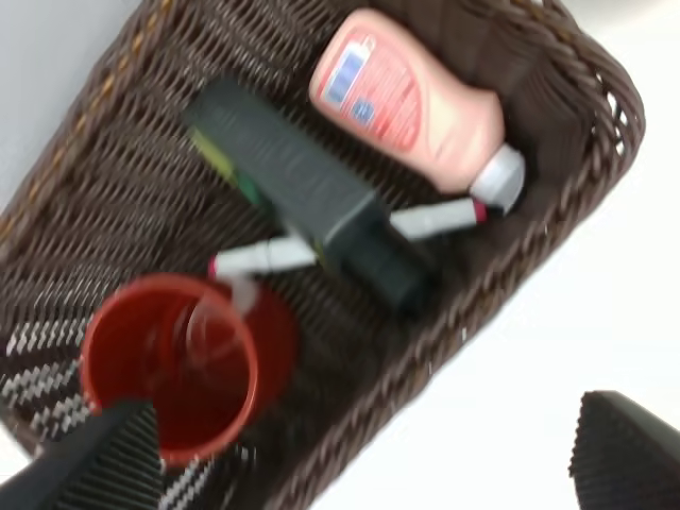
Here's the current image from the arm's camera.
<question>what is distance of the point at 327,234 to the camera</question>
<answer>Close to 25.8 centimeters.</answer>
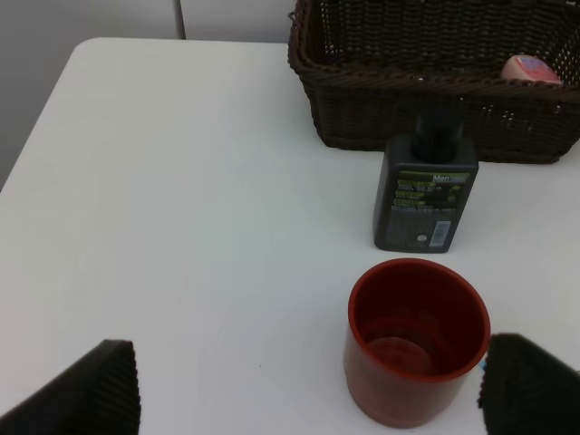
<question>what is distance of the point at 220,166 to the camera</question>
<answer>Close to 53.9 centimeters.</answer>
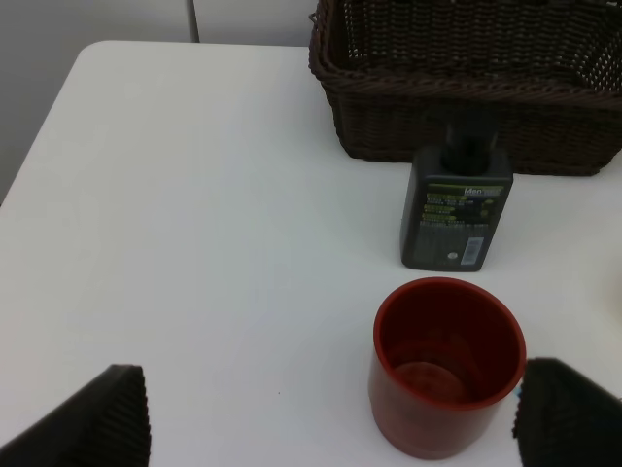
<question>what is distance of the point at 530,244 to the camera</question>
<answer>Close to 47.2 centimeters.</answer>
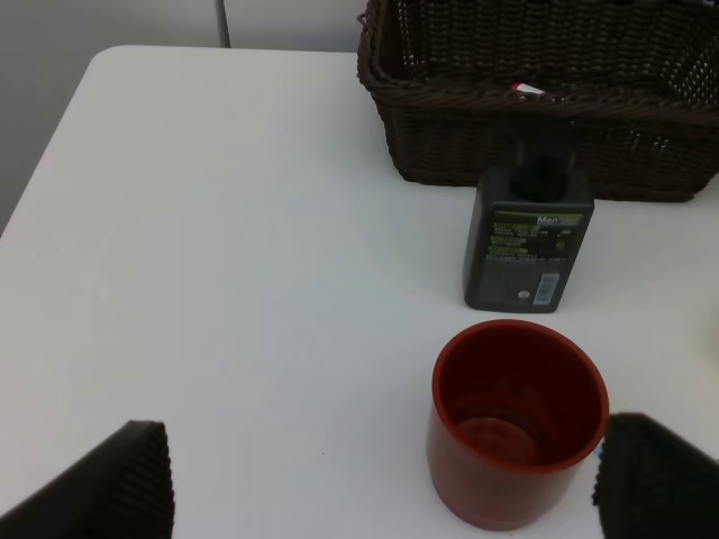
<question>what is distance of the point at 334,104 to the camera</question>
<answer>Close to 59.9 centimeters.</answer>
